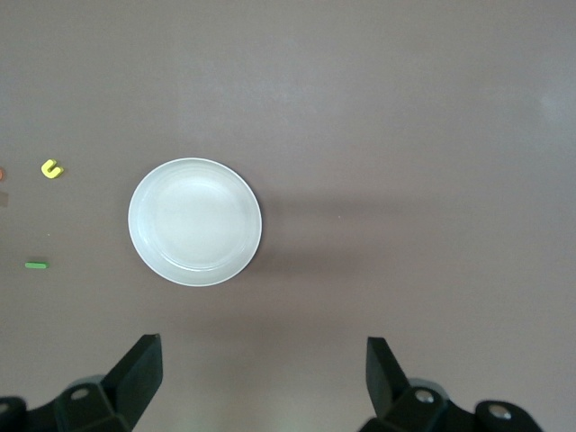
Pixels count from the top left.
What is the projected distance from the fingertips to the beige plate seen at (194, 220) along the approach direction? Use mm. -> 383 millimeters
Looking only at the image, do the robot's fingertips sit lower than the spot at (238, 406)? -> no
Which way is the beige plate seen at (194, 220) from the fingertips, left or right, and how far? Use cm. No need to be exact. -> left: 13 centimeters
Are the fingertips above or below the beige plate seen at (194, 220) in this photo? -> below
